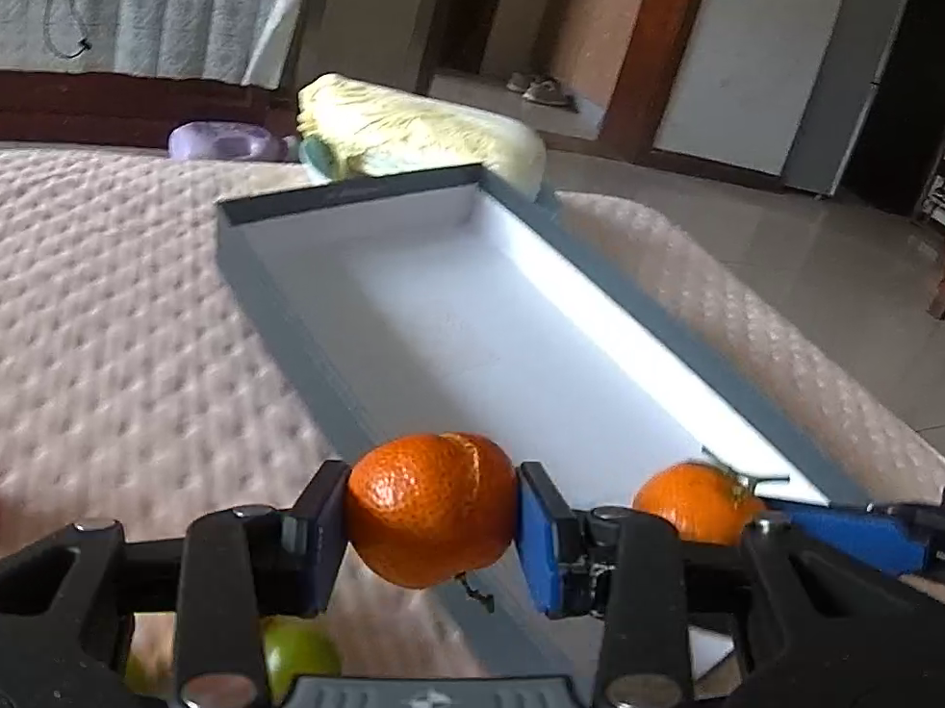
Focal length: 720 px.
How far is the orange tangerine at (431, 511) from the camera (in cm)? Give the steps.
Actual size ≈ 2.9 cm
Opposite edges: (431, 434), (431, 587)
Apparent size = 587 - 434 = 153 px
Distance from the camera = focal length · actual size / apparent size = 720 · 2.9 / 153 = 13.6 cm
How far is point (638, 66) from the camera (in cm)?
268.6
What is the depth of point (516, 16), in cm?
349.4
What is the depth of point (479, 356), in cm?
36.1
